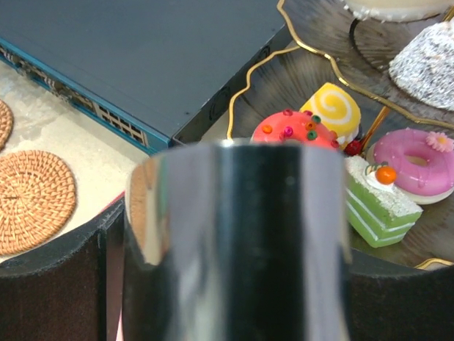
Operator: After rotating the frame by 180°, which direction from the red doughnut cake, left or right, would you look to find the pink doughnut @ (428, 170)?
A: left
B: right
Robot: A
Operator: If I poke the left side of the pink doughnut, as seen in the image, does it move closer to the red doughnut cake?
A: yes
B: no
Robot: B
